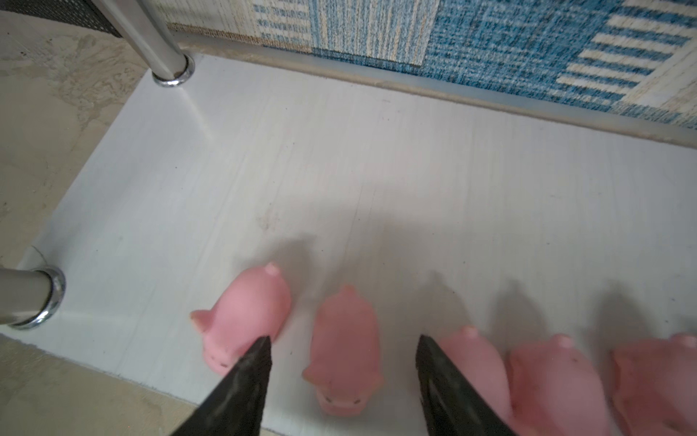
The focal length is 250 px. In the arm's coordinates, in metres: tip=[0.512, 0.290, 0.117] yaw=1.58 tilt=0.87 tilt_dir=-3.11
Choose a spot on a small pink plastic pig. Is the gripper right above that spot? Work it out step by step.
Small pink plastic pig: at (248, 314)
Going straight down, the gripper lands at: (342, 354)
Error right in the picture ≈ -0.041 m
Error up in the picture ≈ 0.014 m
Picture right, in the arm's axes = (cos(yaw), sin(yaw)) = (cos(1.58), sin(1.58)) = (-0.009, 1.000)
Picture up, in the arm's axes = (-sin(yaw), cos(yaw)) = (-1.000, -0.009)
Move = error right × picture right + error up × picture up = -0.041 × (-0.009, 1.000) + 0.014 × (-1.000, -0.009) = (-0.014, -0.041) m
New position = tip + move = (0.512, 0.290) + (-0.014, -0.041) = (0.498, 0.249) m
Distance to move = √((-0.014)² + (-0.041)²) = 0.043 m
Lined up (within 0.02 m)? 0.043 ≥ 0.02, so no
